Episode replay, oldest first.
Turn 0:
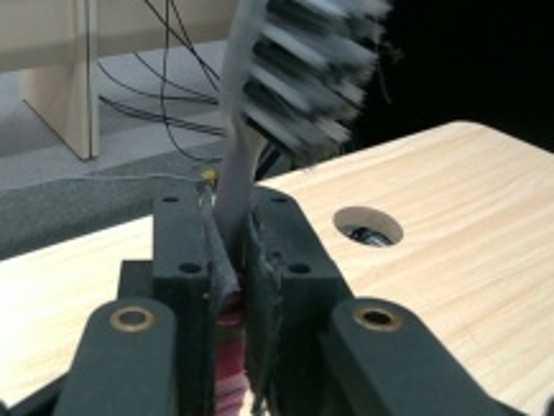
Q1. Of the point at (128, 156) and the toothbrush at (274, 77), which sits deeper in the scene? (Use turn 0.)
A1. The point at (128, 156)

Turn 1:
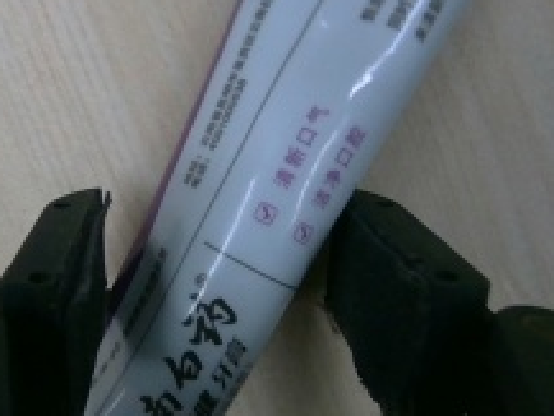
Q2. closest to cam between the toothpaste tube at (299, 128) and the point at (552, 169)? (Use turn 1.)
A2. The toothpaste tube at (299, 128)

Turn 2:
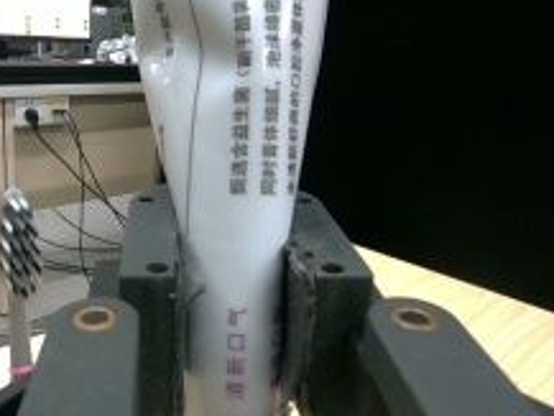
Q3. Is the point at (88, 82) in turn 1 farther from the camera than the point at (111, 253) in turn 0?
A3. No

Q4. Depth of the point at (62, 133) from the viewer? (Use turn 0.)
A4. 167.3 centimeters

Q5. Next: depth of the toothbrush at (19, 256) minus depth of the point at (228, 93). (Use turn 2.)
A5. 6.4 centimeters

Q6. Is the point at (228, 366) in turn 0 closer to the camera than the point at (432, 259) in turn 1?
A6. No

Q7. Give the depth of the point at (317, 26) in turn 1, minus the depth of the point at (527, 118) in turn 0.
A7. -109.6 centimeters

